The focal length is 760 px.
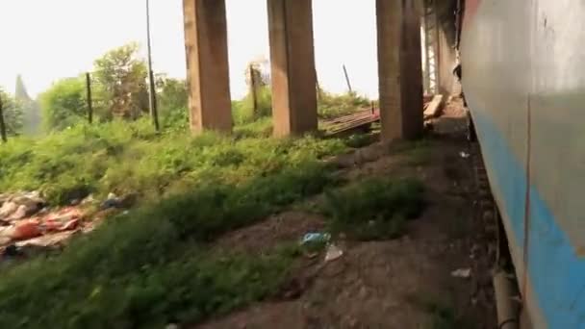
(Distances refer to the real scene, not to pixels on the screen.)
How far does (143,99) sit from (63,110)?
2.55m

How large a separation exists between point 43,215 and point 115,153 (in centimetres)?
332

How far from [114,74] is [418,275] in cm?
1923

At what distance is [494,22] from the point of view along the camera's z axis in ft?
11.2

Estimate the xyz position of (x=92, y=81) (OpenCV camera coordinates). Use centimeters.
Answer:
(-604, -252, 2288)

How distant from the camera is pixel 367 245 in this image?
6199 mm

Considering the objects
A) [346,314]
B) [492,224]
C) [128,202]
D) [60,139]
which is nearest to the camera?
[346,314]

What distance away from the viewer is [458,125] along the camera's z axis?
15289 millimetres

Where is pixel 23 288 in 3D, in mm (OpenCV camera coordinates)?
(-2270, 1044, 6383)

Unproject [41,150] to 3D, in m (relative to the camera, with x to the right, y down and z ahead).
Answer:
(-5.33, -0.30, 16.09)

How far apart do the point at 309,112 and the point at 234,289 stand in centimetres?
941

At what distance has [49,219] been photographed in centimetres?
1141

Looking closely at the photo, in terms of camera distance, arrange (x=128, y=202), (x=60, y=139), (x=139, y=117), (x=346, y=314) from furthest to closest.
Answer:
(x=139, y=117)
(x=60, y=139)
(x=128, y=202)
(x=346, y=314)

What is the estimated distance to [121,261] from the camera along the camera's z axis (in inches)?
263

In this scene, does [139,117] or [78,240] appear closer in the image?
[78,240]

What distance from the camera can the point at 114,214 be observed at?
1045cm

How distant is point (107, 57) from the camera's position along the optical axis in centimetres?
2319

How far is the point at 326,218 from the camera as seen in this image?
7.40 metres

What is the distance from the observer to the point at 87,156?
14906 mm

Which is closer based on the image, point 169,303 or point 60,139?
point 169,303

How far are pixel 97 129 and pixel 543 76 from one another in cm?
1656

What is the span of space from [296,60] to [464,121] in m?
4.10

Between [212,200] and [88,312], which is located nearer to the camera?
[88,312]
